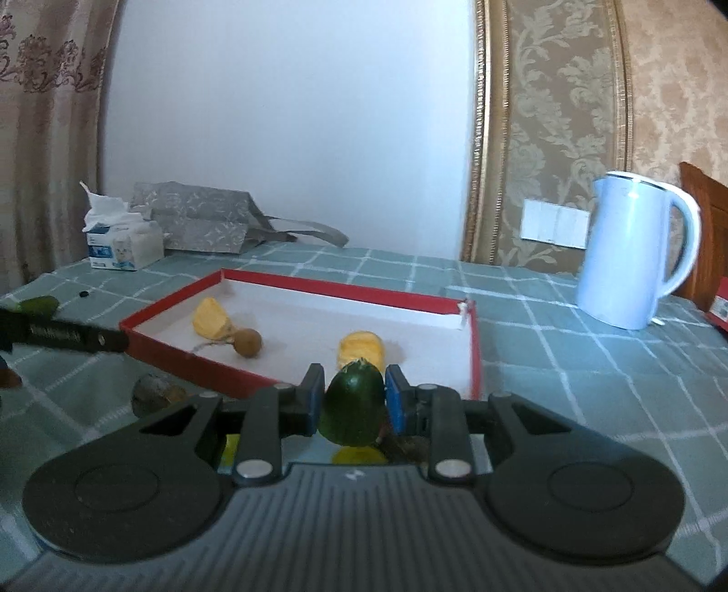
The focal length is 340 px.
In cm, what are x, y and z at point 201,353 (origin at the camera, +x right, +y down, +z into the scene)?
(-14.6, 6.1, 29.7)

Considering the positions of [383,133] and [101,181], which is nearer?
[383,133]

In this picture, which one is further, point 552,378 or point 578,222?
point 578,222

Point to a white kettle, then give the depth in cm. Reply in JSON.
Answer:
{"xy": [636, 255], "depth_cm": 37.7}

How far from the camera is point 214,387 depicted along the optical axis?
0.246m

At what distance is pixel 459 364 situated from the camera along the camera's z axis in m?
0.304

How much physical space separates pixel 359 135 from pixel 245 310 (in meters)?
0.580

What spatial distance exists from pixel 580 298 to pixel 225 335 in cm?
51.8

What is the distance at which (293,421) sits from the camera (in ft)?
0.293

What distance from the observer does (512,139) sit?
2.069ft

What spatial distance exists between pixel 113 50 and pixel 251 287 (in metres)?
1.240

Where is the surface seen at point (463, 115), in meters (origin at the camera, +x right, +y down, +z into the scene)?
(0.263, -0.419, 0.714)

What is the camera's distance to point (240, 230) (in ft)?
1.954

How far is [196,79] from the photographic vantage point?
2.625 feet

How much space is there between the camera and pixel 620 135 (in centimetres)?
55.4

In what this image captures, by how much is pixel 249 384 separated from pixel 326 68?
0.810 m

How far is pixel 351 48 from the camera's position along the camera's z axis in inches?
27.79

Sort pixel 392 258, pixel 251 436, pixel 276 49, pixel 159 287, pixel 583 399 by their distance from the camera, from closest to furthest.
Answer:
pixel 251 436 < pixel 583 399 < pixel 159 287 < pixel 392 258 < pixel 276 49
